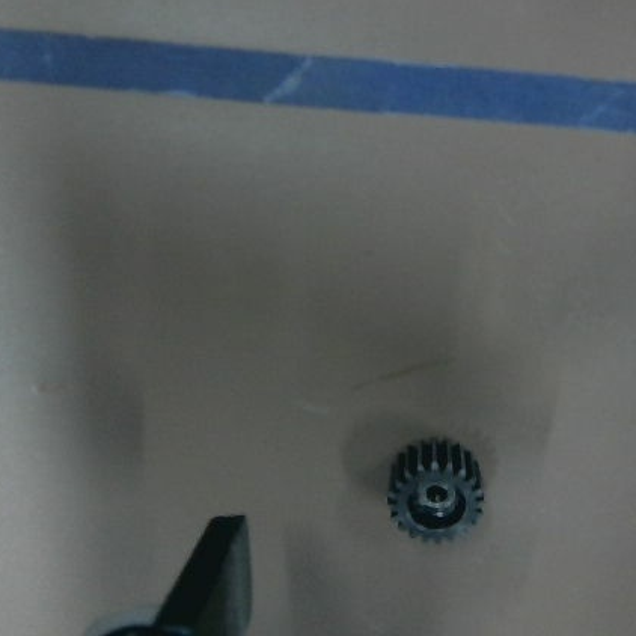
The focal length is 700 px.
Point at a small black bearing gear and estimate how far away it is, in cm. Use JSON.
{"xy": [434, 499], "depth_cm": 16.1}
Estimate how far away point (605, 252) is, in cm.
14.9
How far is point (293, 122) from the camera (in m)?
0.14
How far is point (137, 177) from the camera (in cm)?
14.6
